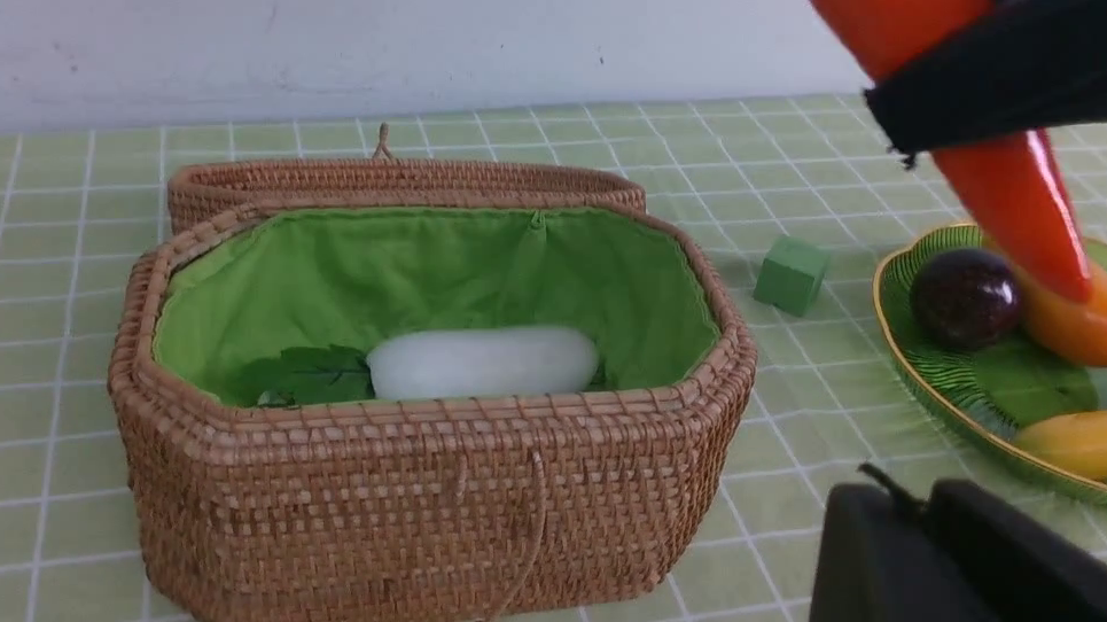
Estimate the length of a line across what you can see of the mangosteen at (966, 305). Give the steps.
True size ≈ 5.8 cm
Opposite edges: (946, 251), (983, 347)
Apparent size = √((983 − 946)² + (347 − 251)²) = 103 px
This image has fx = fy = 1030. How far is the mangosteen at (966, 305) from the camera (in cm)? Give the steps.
Distance from the camera = focal length × true size / apparent size = 1030 × 5.8 / 103 = 58.0 cm
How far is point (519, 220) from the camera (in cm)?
51.1
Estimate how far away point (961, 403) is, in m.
0.583
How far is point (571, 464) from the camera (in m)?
0.399
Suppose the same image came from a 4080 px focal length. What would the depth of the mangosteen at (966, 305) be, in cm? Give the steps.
Distance from the camera = focal length × true size / apparent size = 4080 × 5.8 / 103 = 229.7 cm
